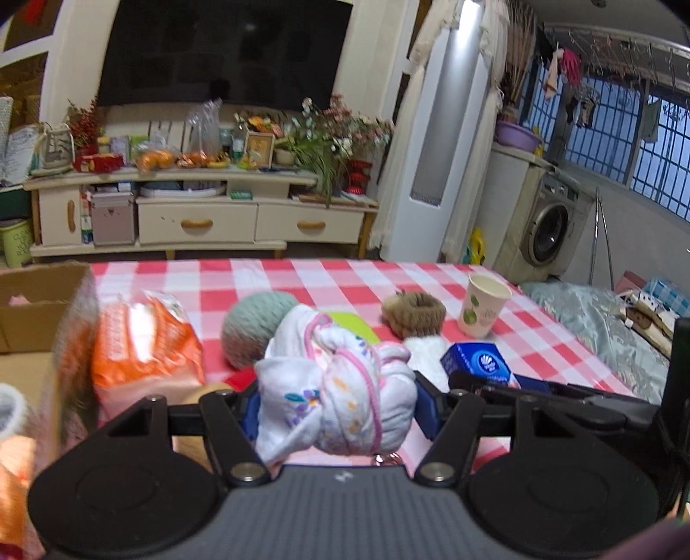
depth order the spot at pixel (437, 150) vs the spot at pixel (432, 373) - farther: the spot at pixel (437, 150)
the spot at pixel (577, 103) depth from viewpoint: 60.6 inches
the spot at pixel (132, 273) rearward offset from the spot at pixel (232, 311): 4.9 inches
